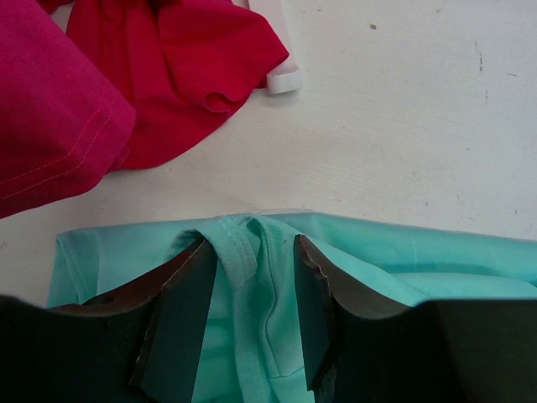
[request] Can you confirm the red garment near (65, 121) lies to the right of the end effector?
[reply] No.
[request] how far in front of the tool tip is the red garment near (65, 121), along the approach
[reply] 1.6 cm.
